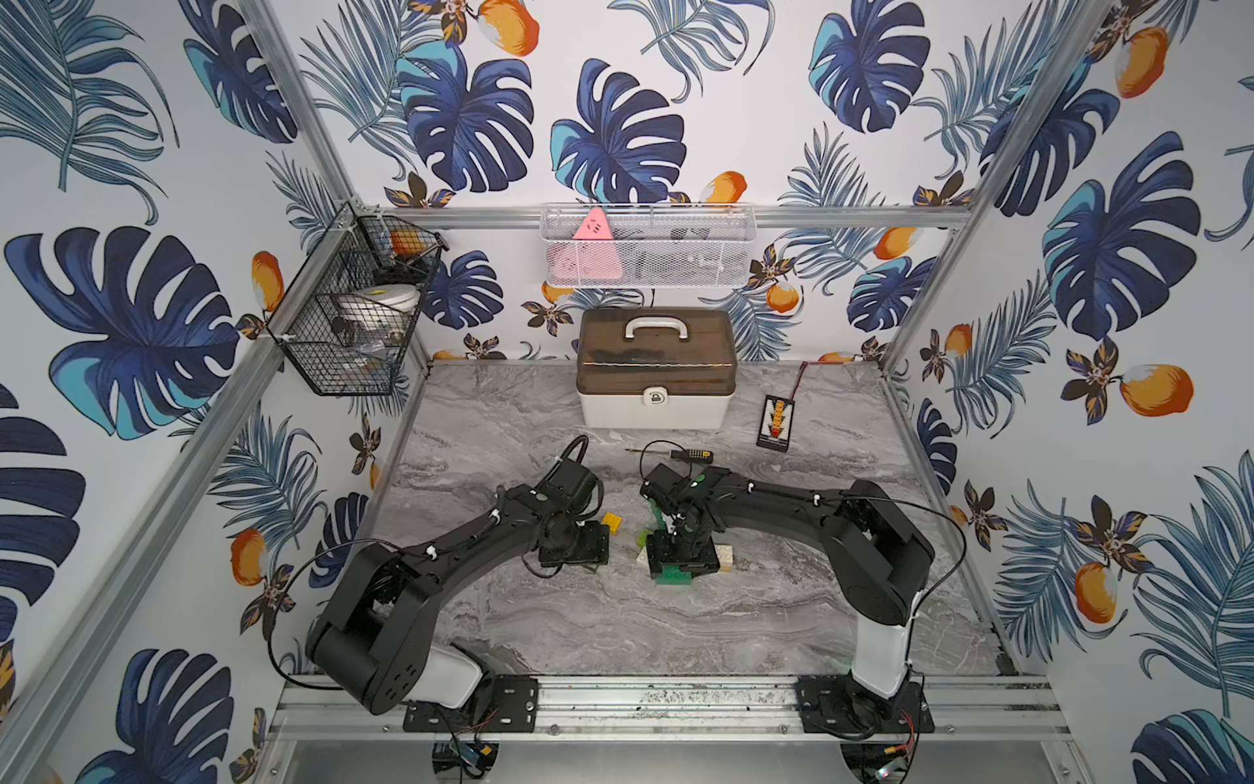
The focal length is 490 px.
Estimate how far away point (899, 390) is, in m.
1.235
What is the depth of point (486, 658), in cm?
81.5
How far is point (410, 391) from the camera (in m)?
1.229
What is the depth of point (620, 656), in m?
0.812
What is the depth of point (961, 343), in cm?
99.4
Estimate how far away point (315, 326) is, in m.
0.790
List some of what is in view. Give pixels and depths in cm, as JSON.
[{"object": "brown lid storage box", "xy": [639, 368], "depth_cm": 95.3}, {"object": "white object in basket", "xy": [378, 302], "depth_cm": 81.0}, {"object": "black handle screwdriver", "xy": [699, 456], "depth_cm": 102.5}, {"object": "black card with arrows", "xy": [774, 431], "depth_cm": 107.6}, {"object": "black wire basket", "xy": [348, 315], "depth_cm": 82.0}]
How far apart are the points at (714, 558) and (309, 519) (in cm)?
69.9
